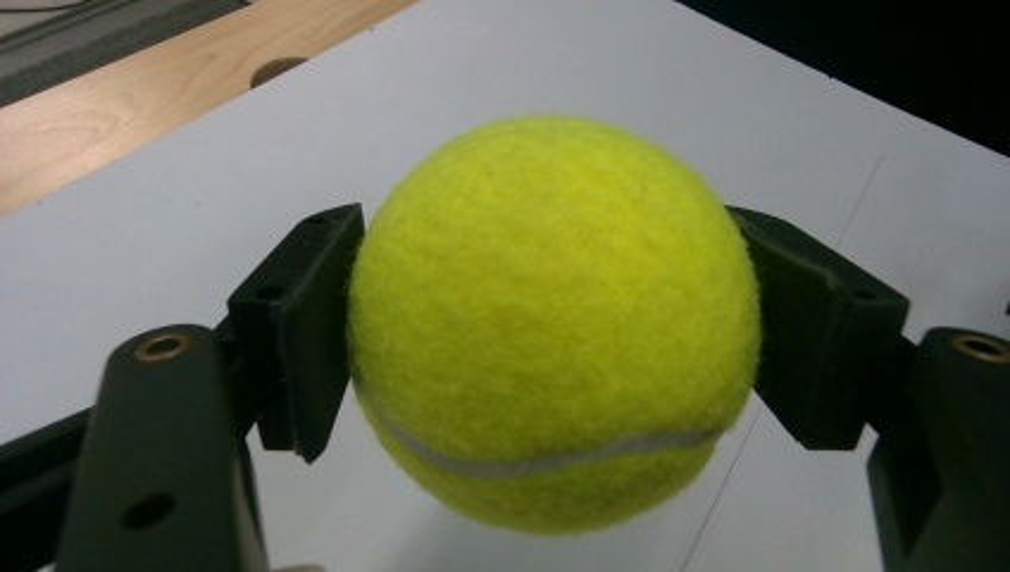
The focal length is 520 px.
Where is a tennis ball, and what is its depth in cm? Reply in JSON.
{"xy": [556, 327], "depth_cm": 7.0}
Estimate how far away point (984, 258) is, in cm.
27.8
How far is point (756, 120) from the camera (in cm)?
32.4
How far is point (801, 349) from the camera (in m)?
0.085
